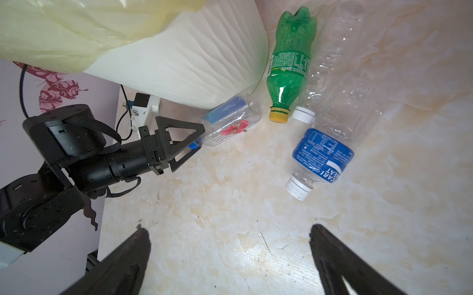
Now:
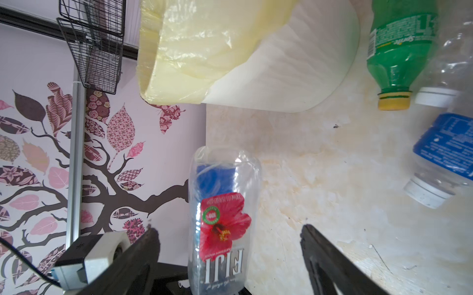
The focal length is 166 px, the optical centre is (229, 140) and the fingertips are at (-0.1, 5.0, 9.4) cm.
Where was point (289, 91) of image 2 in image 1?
[206, 89]
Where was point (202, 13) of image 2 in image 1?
out of view
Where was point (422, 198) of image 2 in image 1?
[295, 193]
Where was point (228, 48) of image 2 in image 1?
[121, 6]
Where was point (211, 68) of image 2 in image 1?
[100, 27]
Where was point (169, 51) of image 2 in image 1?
out of view
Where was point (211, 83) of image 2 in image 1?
[105, 51]
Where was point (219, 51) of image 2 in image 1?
[108, 6]
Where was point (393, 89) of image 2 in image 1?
[279, 105]
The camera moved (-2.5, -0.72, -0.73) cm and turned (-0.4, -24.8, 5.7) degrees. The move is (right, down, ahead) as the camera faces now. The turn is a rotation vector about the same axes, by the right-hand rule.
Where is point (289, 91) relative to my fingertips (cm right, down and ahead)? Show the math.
In image 1: (206, 89)
Lens distortion: small
Without the rotation = (206, 89) rotated by (0.4, 24.8, -5.7) degrees = (274, 85)
Disparity in x = 274 - 289 = -15 px
Pixels from centre = 274 - 229 = 45 px
Depth = (focal length * move right - pixels from centre * move ahead) / disparity = (166 * (-2.5) - 45 * (-0.73)) / (-15) = (-415 - (-32.85)) / (-15) = -382.15 / (-15) = 25.5 cm
Right of the camera ~ 9.3 cm
Down from the camera ~ -7.0 cm
Offset = (right, down, depth) - fingertips = (9.3, -7.0, 25.5) - (-0.1, 5.0, 9.4) = (9.4, -12.0, 16.1) cm
Would closing now pinch that exact spot? no
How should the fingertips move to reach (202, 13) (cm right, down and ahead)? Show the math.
In image 1: out of view, so can't triangulate
Estimated depth ~ 11.8 cm
Right of the camera ~ -1.9 cm
Down from the camera ~ -8.4 cm
Offset = (right, down, depth) - fingertips = (-1.9, -8.4, 11.8) - (-0.1, 5.0, 9.4) = (-1.8, -13.4, 2.4) cm
Would closing now pinch that exact spot? no
